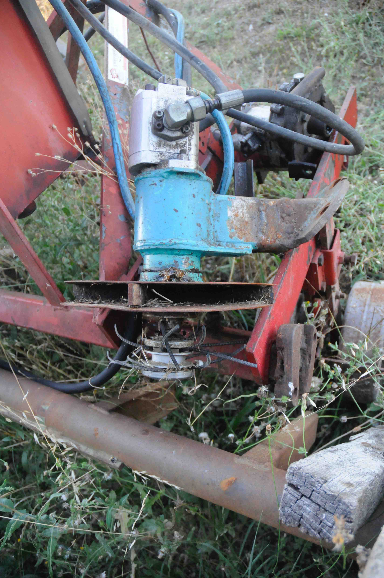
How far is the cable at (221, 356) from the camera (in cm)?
69.5
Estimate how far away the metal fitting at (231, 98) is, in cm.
68.5
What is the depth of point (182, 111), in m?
0.64
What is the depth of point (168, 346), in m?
0.66
